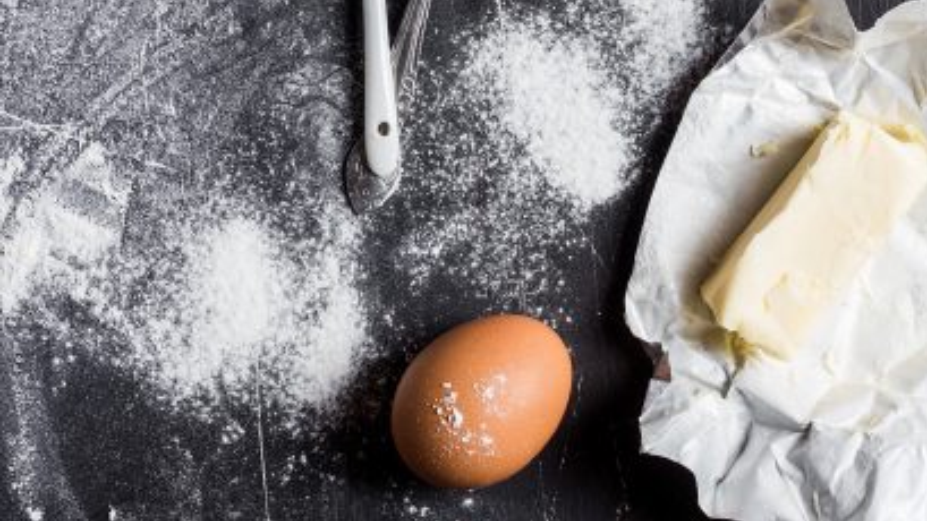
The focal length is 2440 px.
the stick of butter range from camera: 0.670 meters
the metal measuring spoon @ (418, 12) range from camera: 0.695 meters
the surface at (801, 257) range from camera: 0.669 meters
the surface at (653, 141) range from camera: 0.699 meters
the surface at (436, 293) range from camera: 0.694 meters
